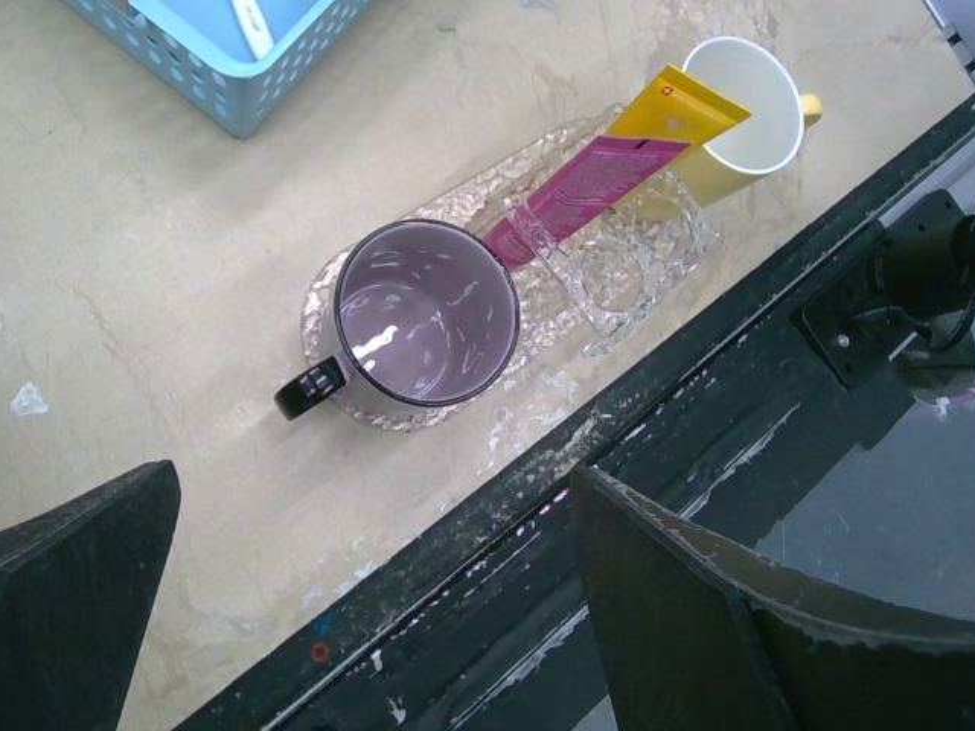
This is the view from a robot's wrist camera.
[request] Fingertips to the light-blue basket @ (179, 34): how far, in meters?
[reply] 0.253 m
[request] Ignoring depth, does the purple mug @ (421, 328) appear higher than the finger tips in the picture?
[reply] yes
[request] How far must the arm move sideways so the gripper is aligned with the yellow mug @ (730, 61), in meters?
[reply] 0.192 m to the right
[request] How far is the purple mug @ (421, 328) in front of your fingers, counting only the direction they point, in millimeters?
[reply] 193 mm
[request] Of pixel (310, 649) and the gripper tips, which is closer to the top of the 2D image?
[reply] the gripper tips
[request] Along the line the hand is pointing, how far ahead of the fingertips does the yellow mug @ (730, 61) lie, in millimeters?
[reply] 295 mm
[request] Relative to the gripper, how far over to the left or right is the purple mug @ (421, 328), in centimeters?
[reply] 1.7 cm to the right
